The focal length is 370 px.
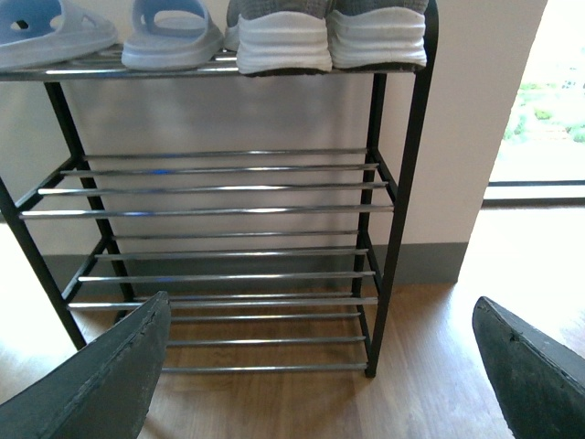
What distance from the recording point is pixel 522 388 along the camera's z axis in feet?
0.26

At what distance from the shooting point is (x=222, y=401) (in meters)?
0.62

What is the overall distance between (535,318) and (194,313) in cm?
72.5

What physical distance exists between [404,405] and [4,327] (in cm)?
78.6

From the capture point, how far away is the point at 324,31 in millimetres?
299

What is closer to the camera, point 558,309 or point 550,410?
point 550,410

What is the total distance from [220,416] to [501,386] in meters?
0.61

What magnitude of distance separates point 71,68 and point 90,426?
0.41 meters

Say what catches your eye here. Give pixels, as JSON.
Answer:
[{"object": "rack", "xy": [220, 210]}]

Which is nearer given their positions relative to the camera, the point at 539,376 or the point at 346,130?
the point at 539,376

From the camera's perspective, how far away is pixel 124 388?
7.6 centimetres

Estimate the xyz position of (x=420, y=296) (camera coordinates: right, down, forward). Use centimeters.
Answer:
(28.7, 16.5, 81.9)

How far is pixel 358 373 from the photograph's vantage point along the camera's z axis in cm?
66.0

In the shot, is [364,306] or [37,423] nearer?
[37,423]

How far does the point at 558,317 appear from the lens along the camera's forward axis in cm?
76.9

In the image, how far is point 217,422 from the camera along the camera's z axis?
23.29 inches

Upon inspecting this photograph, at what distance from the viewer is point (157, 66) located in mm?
352

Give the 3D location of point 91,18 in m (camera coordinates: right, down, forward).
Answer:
(-0.220, -0.225, 0.395)
